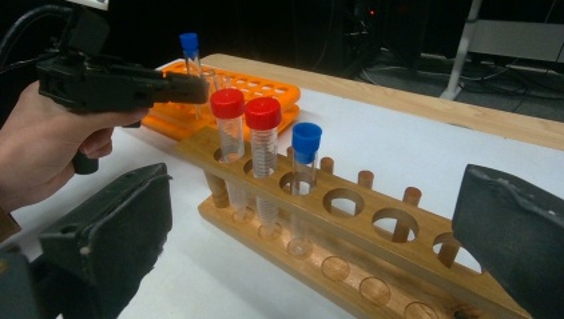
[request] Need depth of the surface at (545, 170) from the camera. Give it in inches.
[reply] 11.0 inches or so.
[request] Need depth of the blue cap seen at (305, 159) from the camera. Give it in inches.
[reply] 6.3 inches or so.
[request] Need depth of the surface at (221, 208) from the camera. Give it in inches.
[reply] 10.3 inches or so.
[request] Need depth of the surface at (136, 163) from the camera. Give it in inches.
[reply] 13.9 inches or so.
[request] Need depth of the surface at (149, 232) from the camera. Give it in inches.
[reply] 2.9 inches or so.
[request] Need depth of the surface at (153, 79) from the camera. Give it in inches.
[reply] 10.4 inches or so.
